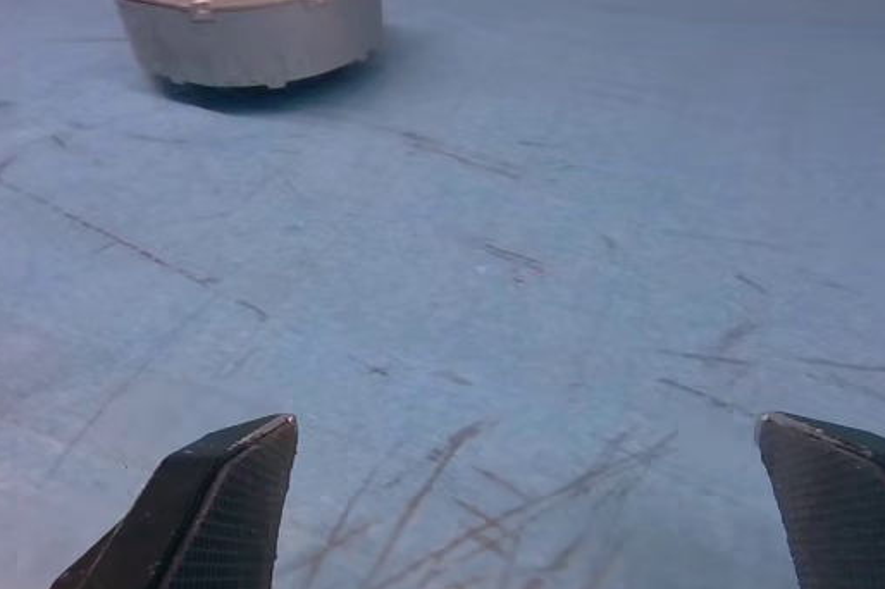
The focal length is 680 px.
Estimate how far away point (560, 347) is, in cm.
15.6
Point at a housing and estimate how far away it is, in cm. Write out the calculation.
Location: (248, 16)
Edge pixels: (121, 16), (381, 16)
Size in the image = 381 − 121 = 260 px
Physical size ≈ 9.0 cm
Distance from the camera = focal length × physical size / size in the image = 680 × 9.0 / 260 = 23.5 cm
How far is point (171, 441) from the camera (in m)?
0.136
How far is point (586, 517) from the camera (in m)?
0.124
